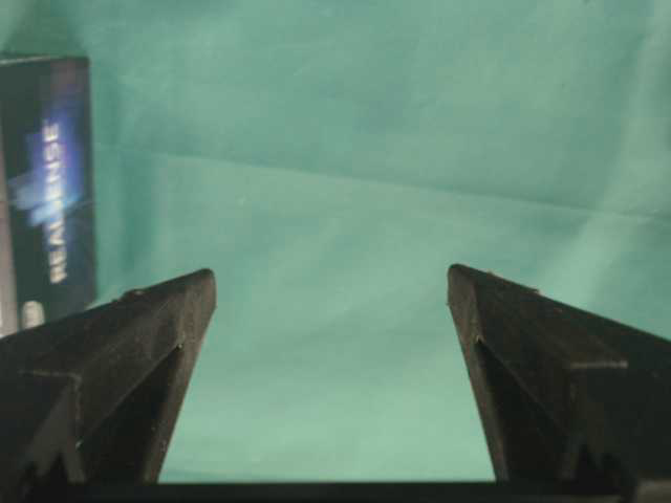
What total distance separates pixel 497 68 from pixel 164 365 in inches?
10.46

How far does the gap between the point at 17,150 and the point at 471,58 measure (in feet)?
0.726

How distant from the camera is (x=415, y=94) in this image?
1.154 feet

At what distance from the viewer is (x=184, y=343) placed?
0.148 meters

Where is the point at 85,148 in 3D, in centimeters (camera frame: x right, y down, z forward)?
(-13.5, -6.1, 37.3)

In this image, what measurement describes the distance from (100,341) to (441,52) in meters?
0.280

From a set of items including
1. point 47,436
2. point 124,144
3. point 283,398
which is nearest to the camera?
point 47,436

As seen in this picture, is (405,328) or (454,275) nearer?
(454,275)

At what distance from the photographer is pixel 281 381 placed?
1.362ft

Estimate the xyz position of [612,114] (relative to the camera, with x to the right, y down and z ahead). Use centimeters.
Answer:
(14.2, -7.3, 34.4)

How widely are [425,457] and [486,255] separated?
135 mm

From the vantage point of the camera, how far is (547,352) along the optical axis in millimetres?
102

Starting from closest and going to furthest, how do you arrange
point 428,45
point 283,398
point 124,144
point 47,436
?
point 47,436 < point 428,45 < point 124,144 < point 283,398

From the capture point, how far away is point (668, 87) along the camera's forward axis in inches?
13.25

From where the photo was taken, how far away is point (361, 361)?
0.404 m

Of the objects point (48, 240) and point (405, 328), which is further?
point (405, 328)

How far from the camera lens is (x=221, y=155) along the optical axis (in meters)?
0.374

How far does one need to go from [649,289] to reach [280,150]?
21.4cm

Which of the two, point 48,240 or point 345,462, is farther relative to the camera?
point 345,462

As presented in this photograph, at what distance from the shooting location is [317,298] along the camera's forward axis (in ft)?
1.295

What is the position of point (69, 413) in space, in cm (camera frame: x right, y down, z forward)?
(-3.7, 2.1, 9.5)

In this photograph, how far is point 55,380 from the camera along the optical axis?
9.2 cm
